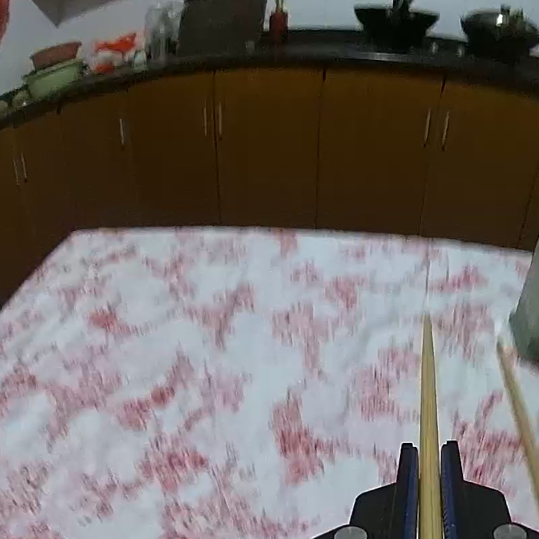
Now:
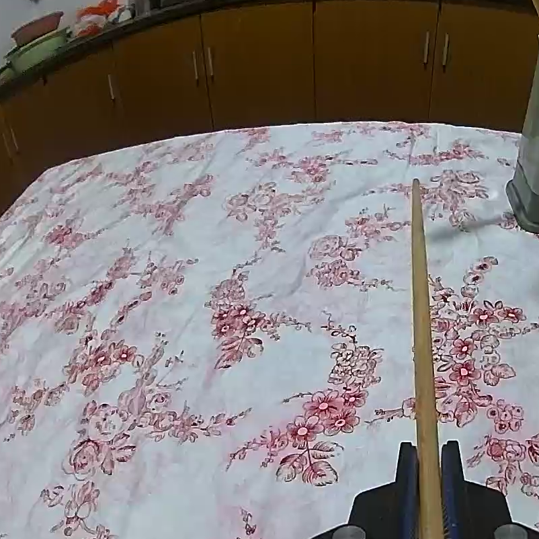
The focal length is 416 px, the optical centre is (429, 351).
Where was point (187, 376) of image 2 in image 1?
[261, 488]
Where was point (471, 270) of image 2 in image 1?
[482, 404]
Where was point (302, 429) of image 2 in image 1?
hidden
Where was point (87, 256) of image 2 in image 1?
[139, 352]
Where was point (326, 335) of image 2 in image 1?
[374, 461]
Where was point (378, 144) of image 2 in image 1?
[398, 266]
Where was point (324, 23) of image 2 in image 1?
[332, 94]
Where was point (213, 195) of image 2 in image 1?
[256, 309]
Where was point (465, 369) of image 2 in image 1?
hidden
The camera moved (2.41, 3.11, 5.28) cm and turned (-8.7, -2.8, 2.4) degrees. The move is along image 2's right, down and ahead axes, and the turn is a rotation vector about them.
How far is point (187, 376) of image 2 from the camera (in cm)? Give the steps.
Same point in image 1: (261, 488)
Lens distortion: too large to triangulate
Estimated depth ≈ 14.2 cm
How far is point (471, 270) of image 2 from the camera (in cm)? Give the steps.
Same point in image 1: (482, 404)
Lens distortion: small
With the camera's turn undone = (482, 404) rotated by (8.7, 2.8, -2.4) degrees = (503, 338)
Parallax in y = 338 − 270 = 68 px
Pixels from centre = 338 − 351 = -13 px
Depth = (focal length × move down − pixels from centre × move ahead) / parallax = (416 × 3.11 − (-13) × 5.28) / 68 = (1293.76 − (-68.64)) / 68 = 1362.4 / 68 = 20.0 cm
